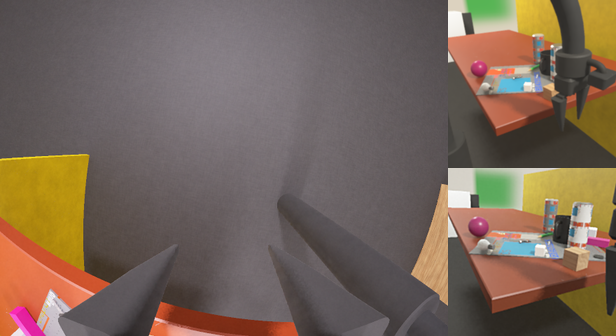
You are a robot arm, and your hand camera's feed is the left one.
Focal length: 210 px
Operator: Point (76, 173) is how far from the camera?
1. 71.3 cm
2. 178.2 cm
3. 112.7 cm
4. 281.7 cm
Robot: 1
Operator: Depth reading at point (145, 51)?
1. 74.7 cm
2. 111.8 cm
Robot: 1
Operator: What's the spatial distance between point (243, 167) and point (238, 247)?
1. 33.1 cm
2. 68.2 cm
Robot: 1
